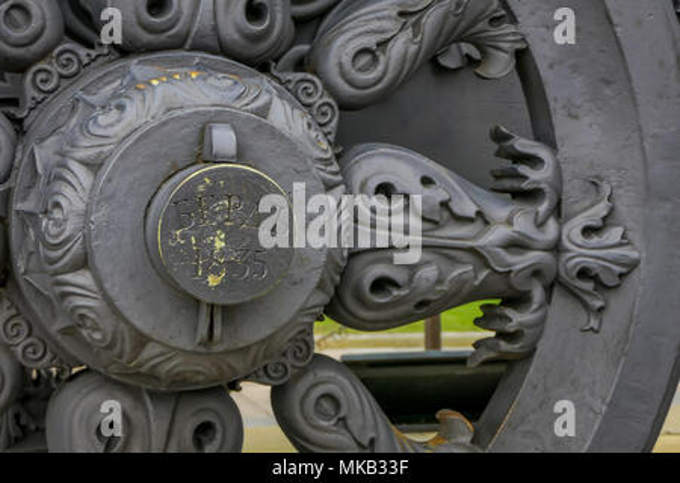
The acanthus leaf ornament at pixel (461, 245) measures 38 centimetres across.
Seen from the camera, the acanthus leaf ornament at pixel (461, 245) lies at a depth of 276 centimetres.
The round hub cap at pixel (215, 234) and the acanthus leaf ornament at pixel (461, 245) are 55 centimetres apart.
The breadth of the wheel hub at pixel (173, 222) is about 56 centimetres.
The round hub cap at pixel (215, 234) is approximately 24 centimetres in width.
